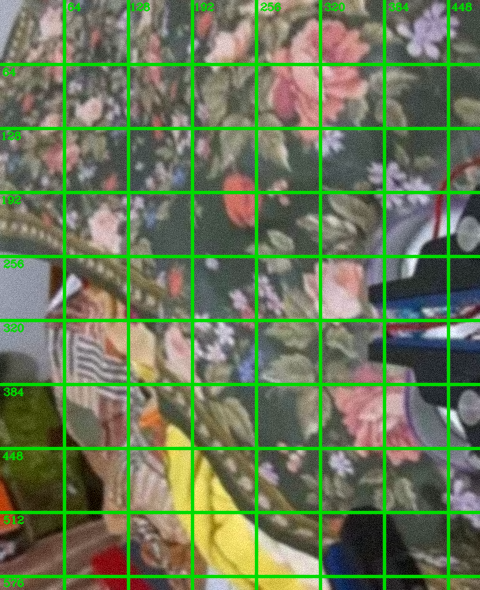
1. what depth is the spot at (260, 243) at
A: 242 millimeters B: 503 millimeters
A
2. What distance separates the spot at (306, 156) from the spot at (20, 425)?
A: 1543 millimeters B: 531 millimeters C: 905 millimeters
A
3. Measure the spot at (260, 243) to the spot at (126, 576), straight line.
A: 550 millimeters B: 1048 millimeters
B
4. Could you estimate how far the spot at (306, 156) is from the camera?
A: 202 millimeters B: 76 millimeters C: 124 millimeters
A
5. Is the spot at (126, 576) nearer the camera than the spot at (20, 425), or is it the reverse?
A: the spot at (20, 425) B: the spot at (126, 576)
B
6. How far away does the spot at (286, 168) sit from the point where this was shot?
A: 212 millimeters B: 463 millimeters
A
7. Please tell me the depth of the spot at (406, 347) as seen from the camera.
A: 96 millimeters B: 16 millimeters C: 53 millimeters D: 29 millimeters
A
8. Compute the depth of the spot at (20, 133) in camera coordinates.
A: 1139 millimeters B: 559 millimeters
B
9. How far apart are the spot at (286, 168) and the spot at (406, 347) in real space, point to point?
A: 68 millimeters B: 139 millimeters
B
